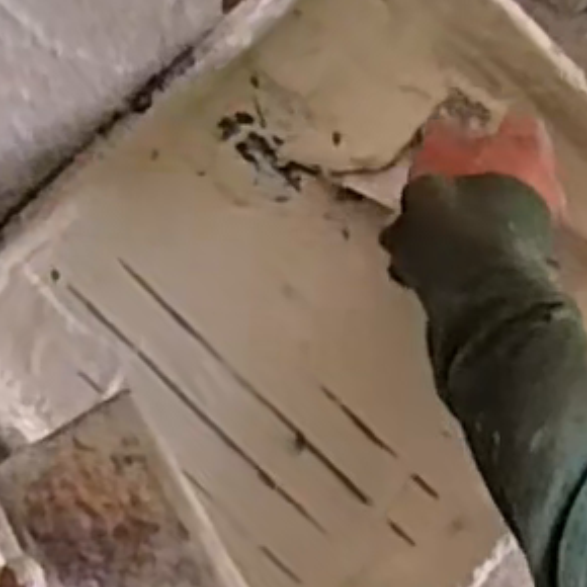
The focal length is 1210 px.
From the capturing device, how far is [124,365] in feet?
2.08

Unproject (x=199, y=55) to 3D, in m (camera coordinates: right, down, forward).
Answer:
(-0.046, -0.118, 0.598)

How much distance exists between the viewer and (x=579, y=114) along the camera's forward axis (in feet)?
1.99

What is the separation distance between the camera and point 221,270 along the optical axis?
0.66 metres

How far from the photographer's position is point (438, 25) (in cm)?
65.3

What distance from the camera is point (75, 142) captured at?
57.9 centimetres

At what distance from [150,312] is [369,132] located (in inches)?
5.92

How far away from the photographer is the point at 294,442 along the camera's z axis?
656 millimetres

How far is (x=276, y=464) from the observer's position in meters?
0.65

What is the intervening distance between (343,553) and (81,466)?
167 millimetres

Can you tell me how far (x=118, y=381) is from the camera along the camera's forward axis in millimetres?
632

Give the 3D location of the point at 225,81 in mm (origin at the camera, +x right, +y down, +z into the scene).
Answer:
(-36, -113, 648)

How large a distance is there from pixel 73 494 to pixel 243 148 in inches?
8.49

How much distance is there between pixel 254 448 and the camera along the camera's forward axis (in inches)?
25.49

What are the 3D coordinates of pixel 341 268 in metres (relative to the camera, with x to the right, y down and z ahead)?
(0.026, -0.014, 0.667)

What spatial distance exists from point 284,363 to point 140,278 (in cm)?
8.9

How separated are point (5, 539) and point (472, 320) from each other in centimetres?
21.8

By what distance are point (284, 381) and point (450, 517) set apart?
0.12 meters
